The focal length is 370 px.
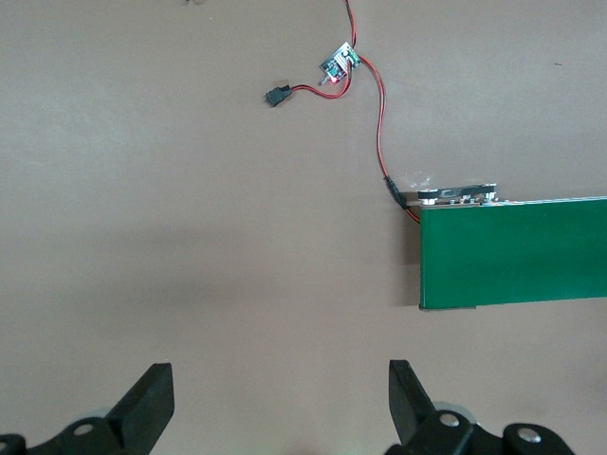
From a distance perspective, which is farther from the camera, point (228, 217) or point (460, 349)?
point (460, 349)

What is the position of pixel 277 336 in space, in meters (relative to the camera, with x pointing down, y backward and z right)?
(0.179, -0.623, -0.049)

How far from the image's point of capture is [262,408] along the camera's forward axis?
651 mm

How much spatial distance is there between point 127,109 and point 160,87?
0.061m

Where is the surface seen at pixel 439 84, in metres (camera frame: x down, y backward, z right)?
(-0.219, -0.545, 0.198)

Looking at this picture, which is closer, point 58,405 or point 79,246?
point 79,246

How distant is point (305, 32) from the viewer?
1.733 ft

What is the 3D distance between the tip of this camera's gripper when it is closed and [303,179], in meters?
0.431

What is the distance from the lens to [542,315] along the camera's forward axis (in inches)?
24.46

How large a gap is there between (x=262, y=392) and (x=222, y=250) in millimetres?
265

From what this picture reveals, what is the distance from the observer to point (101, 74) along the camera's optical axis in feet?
1.760

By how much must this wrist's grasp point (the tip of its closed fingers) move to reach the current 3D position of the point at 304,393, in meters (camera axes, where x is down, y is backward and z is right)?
(0.224, -0.481, 0.008)

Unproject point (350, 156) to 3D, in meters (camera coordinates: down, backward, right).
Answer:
(-0.115, -0.565, 0.067)

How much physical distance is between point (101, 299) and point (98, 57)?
0.376 meters

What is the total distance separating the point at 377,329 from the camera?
0.623m

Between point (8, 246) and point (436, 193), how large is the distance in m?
0.671

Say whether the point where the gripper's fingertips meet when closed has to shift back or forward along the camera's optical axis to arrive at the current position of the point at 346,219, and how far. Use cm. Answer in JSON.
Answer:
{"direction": "forward", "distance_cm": 42.0}

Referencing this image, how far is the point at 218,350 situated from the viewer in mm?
627

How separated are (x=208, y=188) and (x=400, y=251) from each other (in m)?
0.323

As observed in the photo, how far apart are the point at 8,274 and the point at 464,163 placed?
75.4 centimetres

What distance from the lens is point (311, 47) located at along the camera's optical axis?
0.532m

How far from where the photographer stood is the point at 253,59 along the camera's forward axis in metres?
0.535

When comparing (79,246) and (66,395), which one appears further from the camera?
(66,395)

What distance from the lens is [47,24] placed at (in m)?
0.522

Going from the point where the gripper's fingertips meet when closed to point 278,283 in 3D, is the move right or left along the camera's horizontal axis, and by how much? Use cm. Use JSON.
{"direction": "left", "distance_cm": 3.6}
